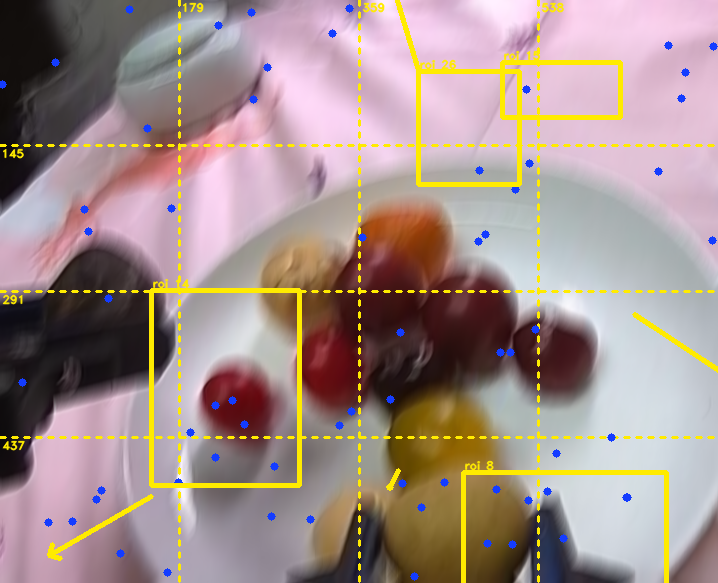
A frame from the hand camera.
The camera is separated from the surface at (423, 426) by 0.205 m.
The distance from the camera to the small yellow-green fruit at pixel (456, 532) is 0.105 m.
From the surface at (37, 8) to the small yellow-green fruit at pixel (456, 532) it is 1.820 m.
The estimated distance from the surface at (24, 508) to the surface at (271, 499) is 0.158 m.
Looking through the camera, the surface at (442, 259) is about 0.288 m away.
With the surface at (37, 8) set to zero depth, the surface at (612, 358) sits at -1.205 m.
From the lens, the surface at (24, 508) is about 0.292 m away.
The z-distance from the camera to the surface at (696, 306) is 0.220 m.
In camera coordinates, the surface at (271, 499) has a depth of 0.245 m.
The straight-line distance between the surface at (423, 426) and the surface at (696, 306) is 0.117 m.
